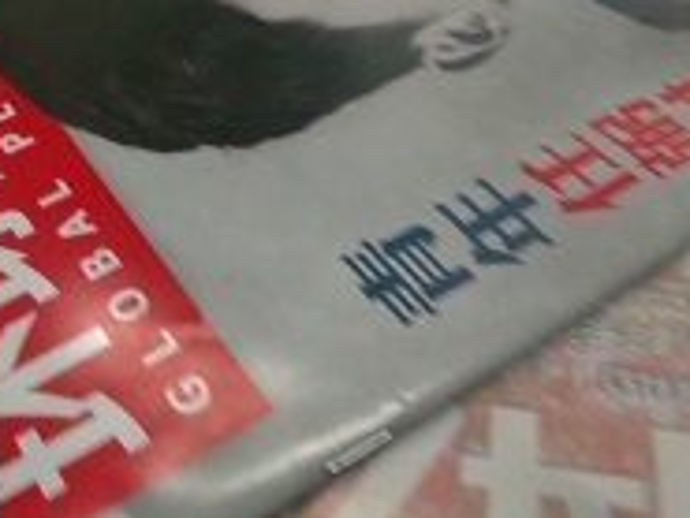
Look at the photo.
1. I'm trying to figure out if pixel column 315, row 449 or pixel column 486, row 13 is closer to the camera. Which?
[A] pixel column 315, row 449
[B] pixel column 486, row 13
A
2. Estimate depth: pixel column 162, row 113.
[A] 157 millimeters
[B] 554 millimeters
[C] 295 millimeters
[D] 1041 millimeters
A
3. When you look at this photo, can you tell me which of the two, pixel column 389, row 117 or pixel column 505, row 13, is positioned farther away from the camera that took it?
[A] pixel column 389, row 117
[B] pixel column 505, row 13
B
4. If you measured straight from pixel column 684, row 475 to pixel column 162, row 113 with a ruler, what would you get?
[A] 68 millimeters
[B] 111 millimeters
B
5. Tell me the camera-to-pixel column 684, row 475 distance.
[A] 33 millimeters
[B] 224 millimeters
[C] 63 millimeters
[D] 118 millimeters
D
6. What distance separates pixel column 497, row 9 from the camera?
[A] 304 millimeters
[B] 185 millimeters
B
